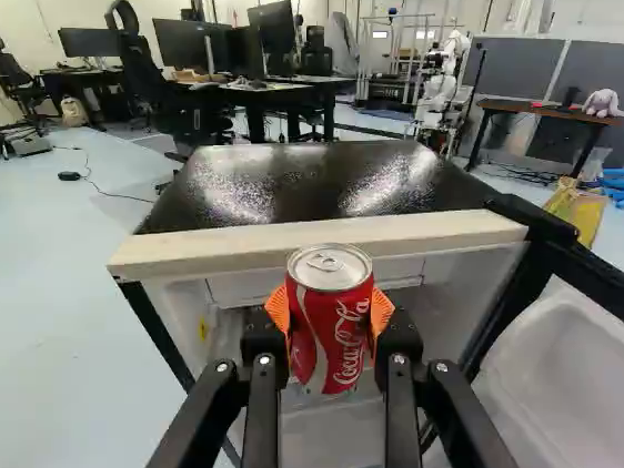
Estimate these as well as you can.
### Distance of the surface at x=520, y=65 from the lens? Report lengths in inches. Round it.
101 in

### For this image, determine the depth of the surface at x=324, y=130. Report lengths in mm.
2599 mm

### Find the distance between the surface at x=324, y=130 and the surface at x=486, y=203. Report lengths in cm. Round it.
246 cm

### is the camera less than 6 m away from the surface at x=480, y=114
yes

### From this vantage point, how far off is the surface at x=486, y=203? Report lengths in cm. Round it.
33 cm

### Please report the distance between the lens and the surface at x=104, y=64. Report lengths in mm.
4051 mm

